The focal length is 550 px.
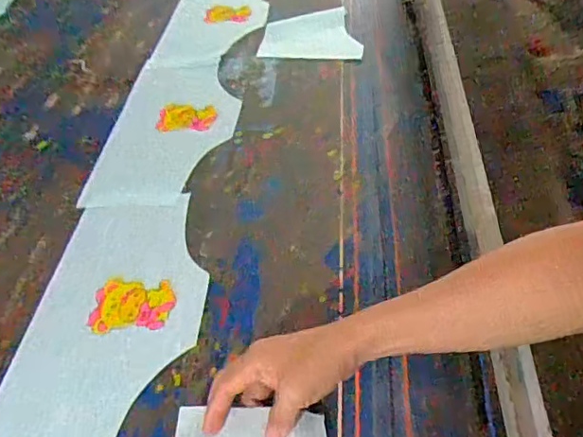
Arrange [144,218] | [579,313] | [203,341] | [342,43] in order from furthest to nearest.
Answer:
[342,43], [144,218], [203,341], [579,313]

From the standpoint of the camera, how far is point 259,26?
0.99 meters

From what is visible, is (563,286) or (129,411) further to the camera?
(129,411)

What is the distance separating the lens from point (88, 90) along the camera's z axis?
0.90 m

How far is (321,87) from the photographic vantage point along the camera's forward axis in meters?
0.87

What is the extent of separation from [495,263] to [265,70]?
1.885 feet

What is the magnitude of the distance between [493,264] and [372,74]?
1.735 feet

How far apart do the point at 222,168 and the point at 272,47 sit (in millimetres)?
262

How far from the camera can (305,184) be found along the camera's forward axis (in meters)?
0.73

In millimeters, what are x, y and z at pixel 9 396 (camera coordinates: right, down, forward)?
(-265, 170, 569)

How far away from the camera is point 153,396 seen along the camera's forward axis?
0.55 metres

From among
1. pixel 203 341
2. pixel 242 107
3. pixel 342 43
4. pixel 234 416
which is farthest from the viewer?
pixel 342 43

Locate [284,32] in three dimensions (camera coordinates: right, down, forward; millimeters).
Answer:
(-10, -311, 914)

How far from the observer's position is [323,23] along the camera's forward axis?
93.4 centimetres

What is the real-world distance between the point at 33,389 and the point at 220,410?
20.8 centimetres

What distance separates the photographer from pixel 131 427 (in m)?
0.53

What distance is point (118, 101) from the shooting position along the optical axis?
3.030ft

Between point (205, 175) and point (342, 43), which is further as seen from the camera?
point (342, 43)

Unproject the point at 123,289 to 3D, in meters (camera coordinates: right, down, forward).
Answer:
(-0.182, 0.078, 0.636)

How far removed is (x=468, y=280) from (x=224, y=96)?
1.653 feet

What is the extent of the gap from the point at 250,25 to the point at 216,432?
724 mm

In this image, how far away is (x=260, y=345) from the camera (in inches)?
19.63
